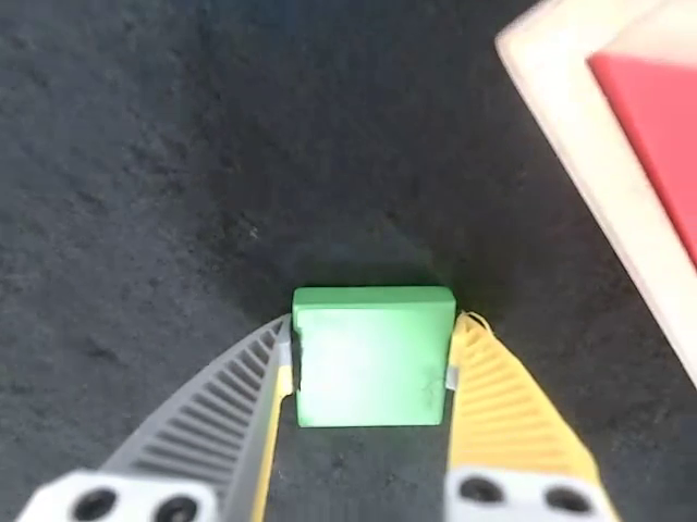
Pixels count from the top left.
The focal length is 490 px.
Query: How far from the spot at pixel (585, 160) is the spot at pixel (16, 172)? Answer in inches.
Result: 4.3 inches or so.
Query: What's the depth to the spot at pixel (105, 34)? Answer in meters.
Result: Around 0.087 meters.
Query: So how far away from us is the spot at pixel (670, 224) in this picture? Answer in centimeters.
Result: Maybe 9.9 centimeters.
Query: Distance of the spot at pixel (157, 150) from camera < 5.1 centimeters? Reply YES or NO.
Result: NO
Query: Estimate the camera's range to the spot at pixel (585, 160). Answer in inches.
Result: About 3.7 inches from the camera.
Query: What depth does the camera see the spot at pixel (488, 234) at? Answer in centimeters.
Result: Roughly 10.6 centimeters.
